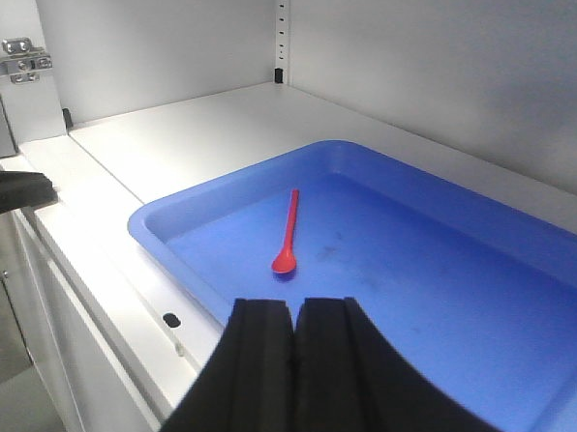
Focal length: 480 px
**Question:** depth from camera for the blue tray seen at (488, 358)
**Answer:** 307mm

**Question:** Which has the larger depth value, the red spoon seen at (287, 234) or point (443, 300)?
**Answer:** The red spoon seen at (287, 234)

**Question:** What's the straight distance from the blue tray seen at (488, 358) over to point (443, 300)?
**Answer:** 55mm

**Question:** Could you figure out which of point (78, 203) and point (157, 156) is farther away?
**Answer:** Point (157, 156)

